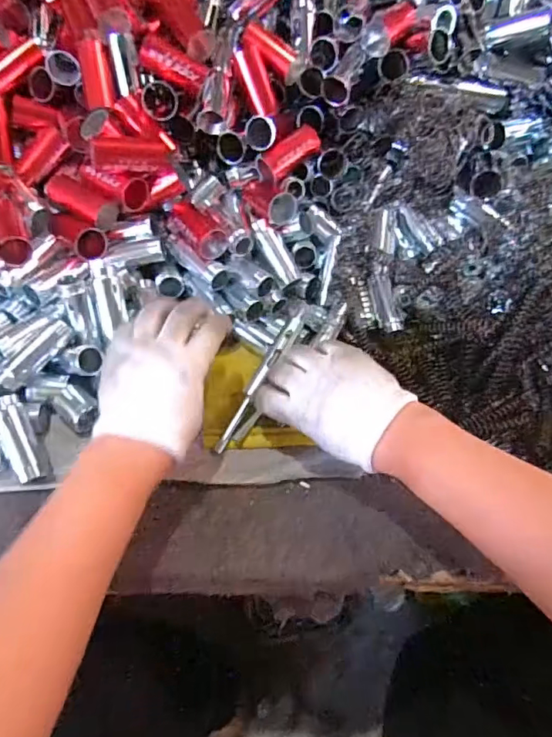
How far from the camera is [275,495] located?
41.0cm

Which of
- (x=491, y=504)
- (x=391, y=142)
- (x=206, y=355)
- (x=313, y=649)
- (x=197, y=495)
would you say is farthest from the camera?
(x=313, y=649)

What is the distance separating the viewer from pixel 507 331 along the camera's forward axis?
0.450 metres

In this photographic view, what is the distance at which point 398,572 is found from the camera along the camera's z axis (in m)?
0.384

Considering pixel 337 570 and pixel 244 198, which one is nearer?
pixel 337 570

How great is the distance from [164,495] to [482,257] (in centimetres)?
37.9

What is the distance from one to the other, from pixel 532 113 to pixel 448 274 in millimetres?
240

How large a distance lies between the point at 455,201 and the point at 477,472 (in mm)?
299

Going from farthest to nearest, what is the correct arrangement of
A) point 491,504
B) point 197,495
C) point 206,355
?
point 197,495 → point 206,355 → point 491,504

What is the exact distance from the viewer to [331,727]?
2.646 feet

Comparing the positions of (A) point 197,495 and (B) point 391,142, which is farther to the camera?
(B) point 391,142

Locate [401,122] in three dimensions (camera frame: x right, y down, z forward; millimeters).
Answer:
(129, -253, 513)

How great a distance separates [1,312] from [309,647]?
2.391 ft

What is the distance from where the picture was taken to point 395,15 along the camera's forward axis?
0.517m

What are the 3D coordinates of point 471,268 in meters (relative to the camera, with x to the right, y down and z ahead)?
(0.197, -0.101, 0.503)

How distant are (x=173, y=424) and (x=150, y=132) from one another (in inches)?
11.57

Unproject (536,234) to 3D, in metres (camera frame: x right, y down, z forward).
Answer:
(0.253, -0.130, 0.485)

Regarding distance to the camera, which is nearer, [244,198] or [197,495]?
[197,495]

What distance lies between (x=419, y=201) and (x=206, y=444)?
12.95 inches

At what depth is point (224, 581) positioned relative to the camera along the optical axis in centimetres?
37.0

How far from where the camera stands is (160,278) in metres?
0.479

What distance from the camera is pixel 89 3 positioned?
1.515 feet

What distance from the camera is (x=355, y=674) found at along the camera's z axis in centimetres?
83.0
